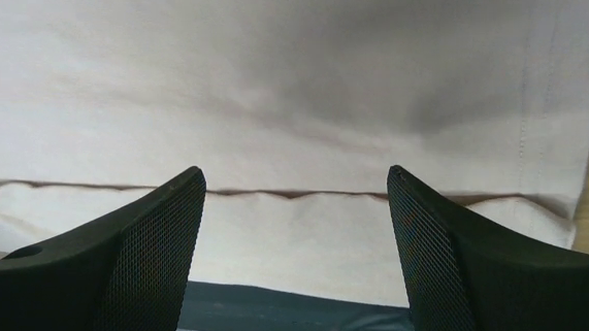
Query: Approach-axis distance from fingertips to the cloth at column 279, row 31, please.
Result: 0.033 m.
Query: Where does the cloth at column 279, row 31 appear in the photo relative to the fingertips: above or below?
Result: Above.
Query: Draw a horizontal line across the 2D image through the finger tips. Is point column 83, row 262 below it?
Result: Yes.
